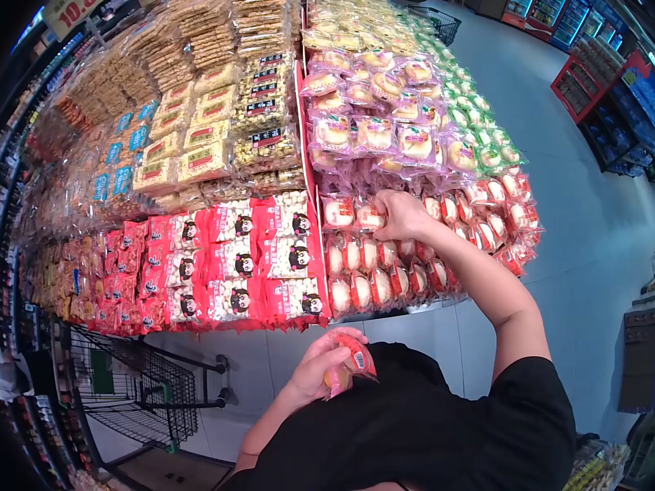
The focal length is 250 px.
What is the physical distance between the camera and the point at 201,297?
0.417 m

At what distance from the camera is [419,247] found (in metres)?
0.510

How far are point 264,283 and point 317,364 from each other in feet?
0.587

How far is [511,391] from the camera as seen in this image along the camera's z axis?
0.191 m

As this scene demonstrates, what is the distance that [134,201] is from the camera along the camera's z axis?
1.300ft

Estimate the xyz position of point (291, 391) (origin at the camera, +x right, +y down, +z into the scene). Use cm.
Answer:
(-6.0, 22.6, 33.9)

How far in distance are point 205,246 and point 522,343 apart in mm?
550

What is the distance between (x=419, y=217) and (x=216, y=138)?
38.1 cm

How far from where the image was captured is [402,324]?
1.536 m

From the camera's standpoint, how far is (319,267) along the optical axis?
16.77 inches

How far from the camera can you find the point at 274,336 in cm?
147.8

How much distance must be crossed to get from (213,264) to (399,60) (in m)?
0.554

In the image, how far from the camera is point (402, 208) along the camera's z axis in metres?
0.418

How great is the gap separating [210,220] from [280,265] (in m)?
0.185

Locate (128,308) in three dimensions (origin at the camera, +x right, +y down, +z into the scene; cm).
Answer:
(-45.8, 14.2, 42.6)

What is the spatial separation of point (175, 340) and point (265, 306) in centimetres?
149.0

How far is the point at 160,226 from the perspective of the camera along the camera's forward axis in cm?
48.3

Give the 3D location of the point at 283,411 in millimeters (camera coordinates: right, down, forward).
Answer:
(-76, 267, 337)
